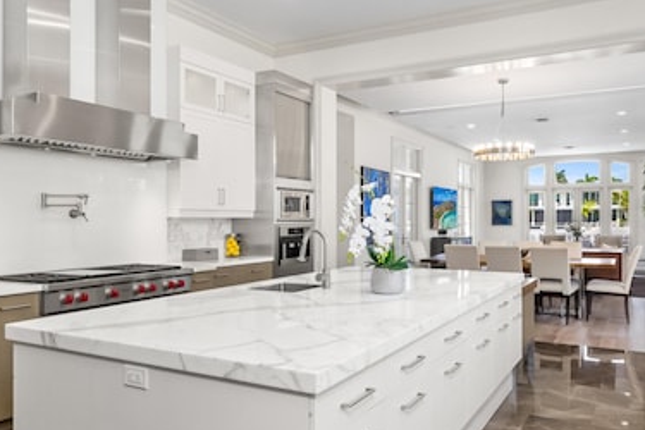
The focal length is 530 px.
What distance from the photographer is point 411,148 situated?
408 inches

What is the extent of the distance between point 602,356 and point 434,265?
435cm

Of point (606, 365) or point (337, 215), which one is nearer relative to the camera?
point (606, 365)

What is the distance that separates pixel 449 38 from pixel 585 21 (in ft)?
4.21

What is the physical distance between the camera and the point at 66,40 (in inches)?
155

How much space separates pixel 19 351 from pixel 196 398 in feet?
2.79

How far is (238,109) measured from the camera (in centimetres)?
530

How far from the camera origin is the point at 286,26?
18.7ft

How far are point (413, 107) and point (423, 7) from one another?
3589 millimetres

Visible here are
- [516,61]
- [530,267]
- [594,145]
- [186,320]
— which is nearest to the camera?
[186,320]

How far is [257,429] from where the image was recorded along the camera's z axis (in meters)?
1.44

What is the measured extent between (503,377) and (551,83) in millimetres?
5194

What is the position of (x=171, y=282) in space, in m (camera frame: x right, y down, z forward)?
(-1.08, 0.50, 4.04)

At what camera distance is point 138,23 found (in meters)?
4.44

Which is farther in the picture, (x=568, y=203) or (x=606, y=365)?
(x=568, y=203)

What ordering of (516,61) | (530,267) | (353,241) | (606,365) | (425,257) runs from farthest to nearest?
(425,257)
(530,267)
(516,61)
(606,365)
(353,241)

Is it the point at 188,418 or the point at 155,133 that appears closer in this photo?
the point at 188,418

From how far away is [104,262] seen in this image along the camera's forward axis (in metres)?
4.38

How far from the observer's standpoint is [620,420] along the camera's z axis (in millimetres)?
2992

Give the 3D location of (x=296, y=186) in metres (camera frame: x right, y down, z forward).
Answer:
(-0.25, -0.30, 5.80)

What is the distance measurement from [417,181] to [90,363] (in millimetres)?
9238

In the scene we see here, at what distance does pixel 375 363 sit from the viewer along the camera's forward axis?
5.39 feet

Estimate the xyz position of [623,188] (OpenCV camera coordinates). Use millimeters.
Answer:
(7824, -698, 12946)
